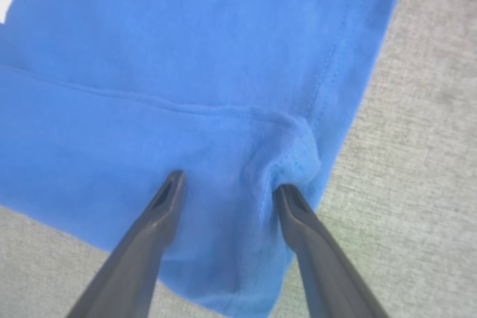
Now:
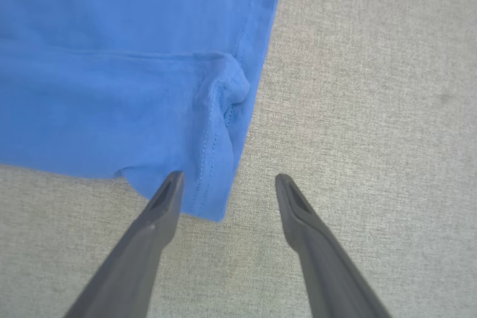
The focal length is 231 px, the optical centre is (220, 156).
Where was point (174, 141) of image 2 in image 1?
[211, 219]
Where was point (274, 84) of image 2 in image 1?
[365, 150]
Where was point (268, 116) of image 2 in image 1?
[347, 196]
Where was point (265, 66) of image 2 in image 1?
[355, 122]
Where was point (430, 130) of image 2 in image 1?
out of view
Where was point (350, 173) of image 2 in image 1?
[454, 288]
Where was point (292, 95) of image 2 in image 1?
[390, 170]
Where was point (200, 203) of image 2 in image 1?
[238, 304]
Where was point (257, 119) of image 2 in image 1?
[330, 198]
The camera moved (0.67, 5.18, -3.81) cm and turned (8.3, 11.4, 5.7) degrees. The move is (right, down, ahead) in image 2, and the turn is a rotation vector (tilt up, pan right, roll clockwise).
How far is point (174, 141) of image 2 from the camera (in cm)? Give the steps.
Match in image 1: (211, 219)
Lens distortion: small
Corrected for the turn = (211, 219) rotated by (-8.3, -11.4, -5.7) degrees = (171, 262)
Disparity in y = 262 - 141 = 121 px
Pixels from centre = 262 - 156 = 106 px
Depth = (focal length * move down - pixels from centre * move ahead) / disparity = (231 * 5.18 - 106 * (-3.81)) / 121 = (1196.58 - (-403.86)) / 121 = 1600.44 / 121 = 13.2 cm
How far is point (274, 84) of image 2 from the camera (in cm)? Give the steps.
Match in image 1: (365, 150)
Lens distortion: small
Corrected for the turn = (365, 150) rotated by (-8.3, -11.4, -5.7) degrees = (308, 172)
Disparity in y = 172 - 84 = 88 px
Pixels from centre = 172 - 156 = 16 px
Depth = (focal length * move down - pixels from centre * move ahead) / disparity = (231 * 5.18 - 16 * (-3.81)) / 88 = (1196.58 - (-60.96)) / 88 = 1257.54 / 88 = 14.3 cm
